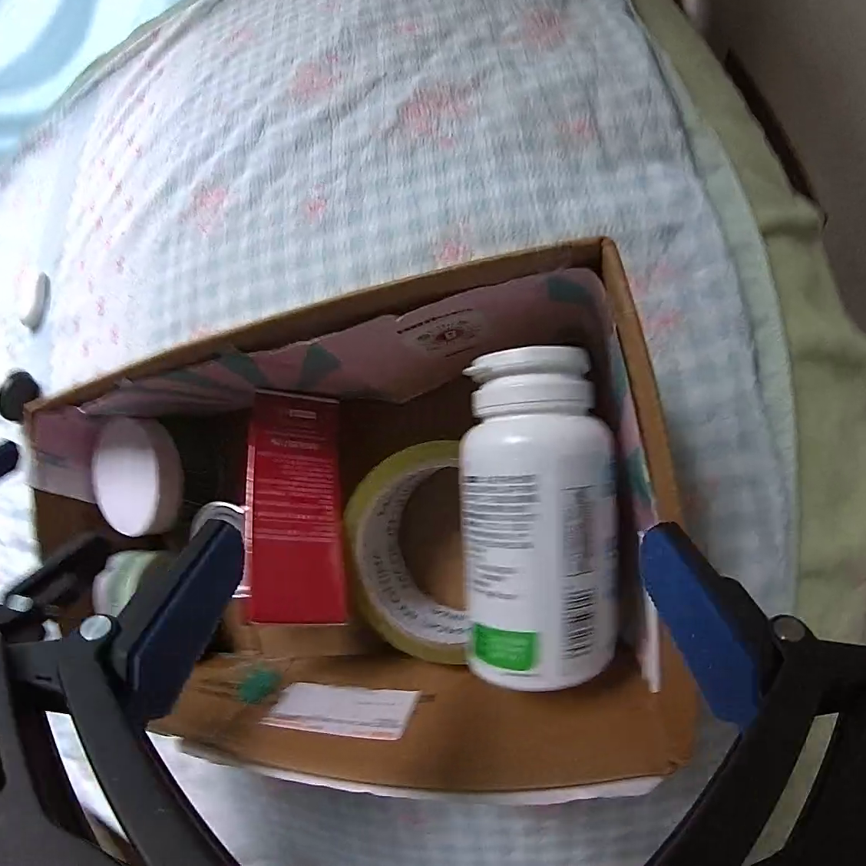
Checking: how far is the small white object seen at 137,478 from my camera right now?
Around 8.5 inches

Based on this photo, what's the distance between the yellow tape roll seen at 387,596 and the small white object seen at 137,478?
Around 5.9 inches

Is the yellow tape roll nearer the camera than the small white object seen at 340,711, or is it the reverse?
The small white object

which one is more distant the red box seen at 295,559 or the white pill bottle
The red box

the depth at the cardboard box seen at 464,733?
Around 5.5 inches

